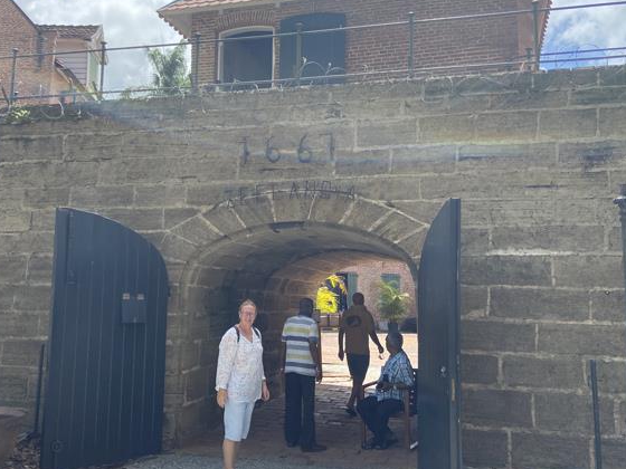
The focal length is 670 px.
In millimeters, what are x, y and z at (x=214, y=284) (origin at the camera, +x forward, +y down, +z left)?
(8446, 629, 1260)

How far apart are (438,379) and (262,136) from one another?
329 centimetres

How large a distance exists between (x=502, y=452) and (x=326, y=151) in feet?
11.2

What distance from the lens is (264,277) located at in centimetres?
1065

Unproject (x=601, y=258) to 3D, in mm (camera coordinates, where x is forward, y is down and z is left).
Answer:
(6504, 219, -2728)

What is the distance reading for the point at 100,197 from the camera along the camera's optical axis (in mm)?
7689

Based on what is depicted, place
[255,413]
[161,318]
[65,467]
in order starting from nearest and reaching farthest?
1. [65,467]
2. [161,318]
3. [255,413]

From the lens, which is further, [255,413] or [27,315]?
[255,413]

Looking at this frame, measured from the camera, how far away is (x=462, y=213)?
269 inches

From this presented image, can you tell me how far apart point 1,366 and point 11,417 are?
6.59 ft

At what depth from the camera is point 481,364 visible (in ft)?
21.7

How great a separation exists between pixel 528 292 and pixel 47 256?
533 cm

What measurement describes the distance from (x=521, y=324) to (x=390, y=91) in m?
2.72

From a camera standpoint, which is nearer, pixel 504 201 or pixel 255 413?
pixel 504 201

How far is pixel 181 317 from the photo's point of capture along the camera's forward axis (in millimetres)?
7483

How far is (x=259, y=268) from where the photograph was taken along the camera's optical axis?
996cm

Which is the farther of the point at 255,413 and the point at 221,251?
the point at 255,413

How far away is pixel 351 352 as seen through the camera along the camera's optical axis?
30.8 feet

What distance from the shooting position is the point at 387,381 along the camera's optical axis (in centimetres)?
769

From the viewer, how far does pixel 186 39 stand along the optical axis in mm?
14751

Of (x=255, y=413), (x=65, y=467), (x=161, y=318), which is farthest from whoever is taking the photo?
(x=255, y=413)

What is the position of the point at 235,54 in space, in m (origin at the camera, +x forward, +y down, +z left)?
(13.88, -3.84, 1.65)

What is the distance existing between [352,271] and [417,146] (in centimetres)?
2429
